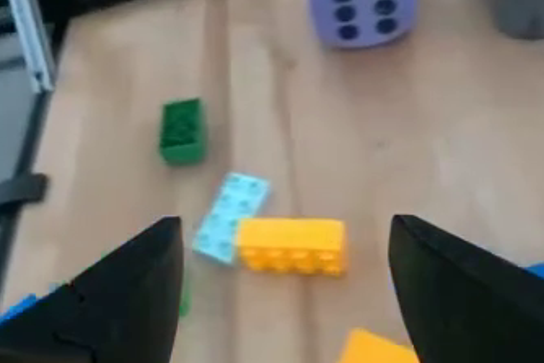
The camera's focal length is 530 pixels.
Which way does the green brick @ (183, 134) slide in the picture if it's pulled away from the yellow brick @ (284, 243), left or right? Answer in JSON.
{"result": "left"}
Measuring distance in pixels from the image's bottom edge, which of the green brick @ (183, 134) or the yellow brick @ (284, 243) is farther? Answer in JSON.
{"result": "the green brick"}
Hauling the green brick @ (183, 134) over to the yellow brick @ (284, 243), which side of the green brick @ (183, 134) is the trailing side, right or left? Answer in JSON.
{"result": "left"}
